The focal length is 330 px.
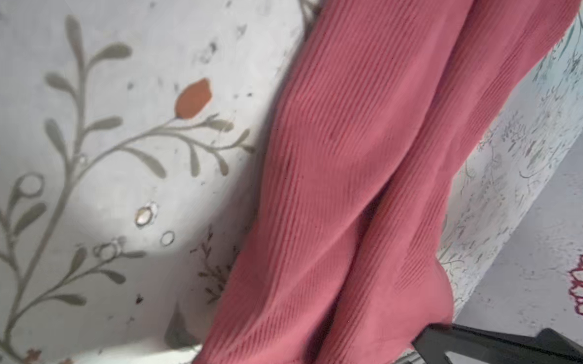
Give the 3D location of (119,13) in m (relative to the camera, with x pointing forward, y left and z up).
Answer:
(0.058, 0.033, 0.030)

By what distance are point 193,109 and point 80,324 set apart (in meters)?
0.06

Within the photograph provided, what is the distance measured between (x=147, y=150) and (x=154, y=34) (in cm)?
2.4

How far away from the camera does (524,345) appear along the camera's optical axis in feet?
0.72

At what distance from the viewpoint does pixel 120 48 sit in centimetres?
6.0

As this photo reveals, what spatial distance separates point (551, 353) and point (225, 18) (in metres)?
0.23

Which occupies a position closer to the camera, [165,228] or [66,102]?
[66,102]

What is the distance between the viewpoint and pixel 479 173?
304 mm

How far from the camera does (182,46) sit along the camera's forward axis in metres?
0.07

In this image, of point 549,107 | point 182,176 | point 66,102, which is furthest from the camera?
point 549,107

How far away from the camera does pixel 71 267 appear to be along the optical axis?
0.07 m

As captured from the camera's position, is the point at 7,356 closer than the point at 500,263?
Yes

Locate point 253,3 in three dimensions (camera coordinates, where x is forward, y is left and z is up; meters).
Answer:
(0.081, 0.010, 0.040)

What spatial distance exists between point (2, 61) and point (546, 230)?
76.9cm

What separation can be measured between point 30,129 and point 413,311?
0.20 meters

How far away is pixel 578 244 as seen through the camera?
2.166 ft

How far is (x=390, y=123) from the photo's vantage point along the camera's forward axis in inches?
4.81

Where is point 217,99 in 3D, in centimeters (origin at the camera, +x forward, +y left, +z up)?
(8.3, 1.9, 2.0)

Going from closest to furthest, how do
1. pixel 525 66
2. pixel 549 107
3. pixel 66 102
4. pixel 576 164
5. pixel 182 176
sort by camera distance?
pixel 66 102, pixel 182 176, pixel 525 66, pixel 549 107, pixel 576 164

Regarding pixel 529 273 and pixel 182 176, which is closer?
pixel 182 176

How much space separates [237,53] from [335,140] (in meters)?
0.04

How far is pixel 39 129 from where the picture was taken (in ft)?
0.17

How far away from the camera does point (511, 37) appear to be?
16.9cm
